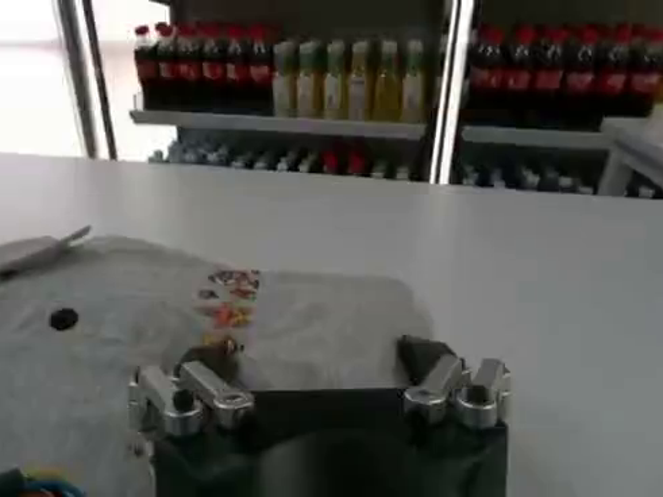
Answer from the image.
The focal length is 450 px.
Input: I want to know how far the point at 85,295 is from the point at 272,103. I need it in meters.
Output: 1.132 m
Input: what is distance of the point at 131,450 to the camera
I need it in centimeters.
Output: 18.3 cm
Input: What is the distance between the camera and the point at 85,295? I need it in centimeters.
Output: 28.2 cm
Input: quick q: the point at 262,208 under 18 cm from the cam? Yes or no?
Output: No
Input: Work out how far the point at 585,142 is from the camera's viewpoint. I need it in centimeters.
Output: 112.8 cm
